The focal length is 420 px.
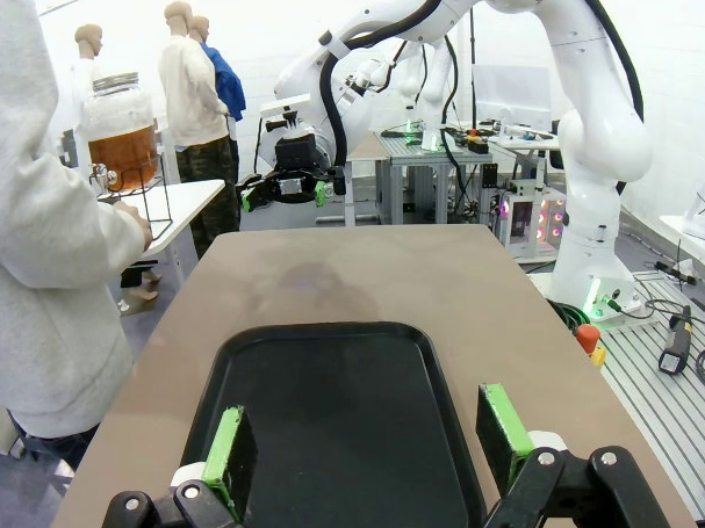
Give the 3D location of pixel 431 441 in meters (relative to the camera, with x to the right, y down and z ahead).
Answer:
(0.077, 0.173, 0.381)

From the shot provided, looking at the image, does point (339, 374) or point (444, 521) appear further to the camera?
point (339, 374)

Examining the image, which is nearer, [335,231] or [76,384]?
[76,384]

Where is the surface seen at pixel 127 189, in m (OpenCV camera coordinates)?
(-0.489, -0.163, 0.818)

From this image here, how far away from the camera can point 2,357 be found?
1.220 feet

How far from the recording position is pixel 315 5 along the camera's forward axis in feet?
10.422

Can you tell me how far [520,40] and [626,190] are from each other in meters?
1.757

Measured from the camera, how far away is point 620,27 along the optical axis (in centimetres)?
245.6

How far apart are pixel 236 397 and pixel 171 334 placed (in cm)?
17.9

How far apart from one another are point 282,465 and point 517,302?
1.382ft

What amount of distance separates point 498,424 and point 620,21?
144.32 inches

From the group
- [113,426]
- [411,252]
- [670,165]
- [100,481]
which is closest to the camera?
[100,481]

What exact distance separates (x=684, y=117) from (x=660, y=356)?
2396 millimetres

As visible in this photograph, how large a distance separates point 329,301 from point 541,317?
1.041 feet

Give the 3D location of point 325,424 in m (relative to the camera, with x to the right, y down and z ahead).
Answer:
(-0.028, 0.164, 0.410)

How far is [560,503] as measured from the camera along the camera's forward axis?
0.282 feet

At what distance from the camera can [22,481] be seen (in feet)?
3.573

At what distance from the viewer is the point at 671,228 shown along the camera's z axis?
2.964 ft

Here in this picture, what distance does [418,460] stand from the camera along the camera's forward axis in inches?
14.27

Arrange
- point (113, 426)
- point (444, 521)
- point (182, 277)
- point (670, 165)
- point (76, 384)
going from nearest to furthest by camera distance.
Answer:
point (444, 521)
point (113, 426)
point (76, 384)
point (182, 277)
point (670, 165)

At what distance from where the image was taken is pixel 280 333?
54.7cm

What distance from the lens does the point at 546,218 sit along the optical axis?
2502 mm

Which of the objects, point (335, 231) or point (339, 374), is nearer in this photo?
point (339, 374)
